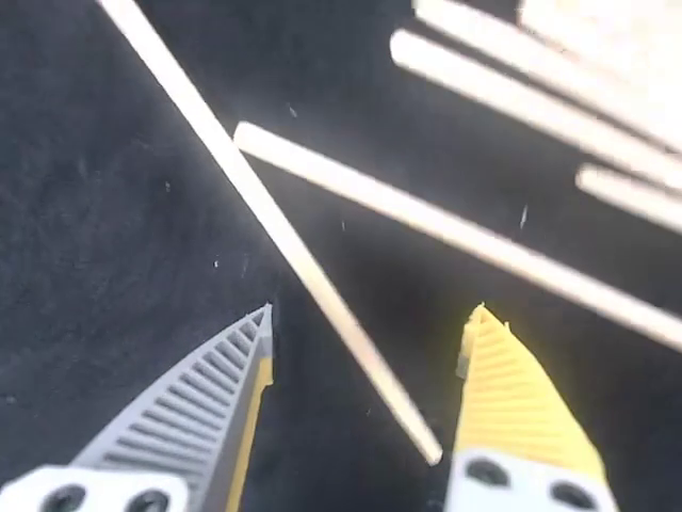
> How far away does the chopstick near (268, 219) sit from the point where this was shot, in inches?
4.9 inches
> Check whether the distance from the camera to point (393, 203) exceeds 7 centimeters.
Yes
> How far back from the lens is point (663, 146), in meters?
0.123 meters
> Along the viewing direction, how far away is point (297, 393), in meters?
0.142 meters
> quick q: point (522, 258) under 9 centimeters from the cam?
No
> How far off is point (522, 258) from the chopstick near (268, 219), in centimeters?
7.0 centimeters
